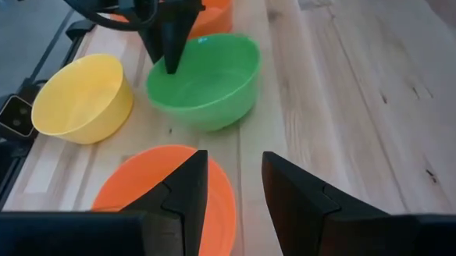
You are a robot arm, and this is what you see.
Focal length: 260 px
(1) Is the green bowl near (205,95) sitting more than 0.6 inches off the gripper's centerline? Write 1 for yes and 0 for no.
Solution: 1
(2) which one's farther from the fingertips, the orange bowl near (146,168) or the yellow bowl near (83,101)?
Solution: the yellow bowl
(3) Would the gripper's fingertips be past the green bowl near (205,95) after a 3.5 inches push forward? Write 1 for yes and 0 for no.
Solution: 0
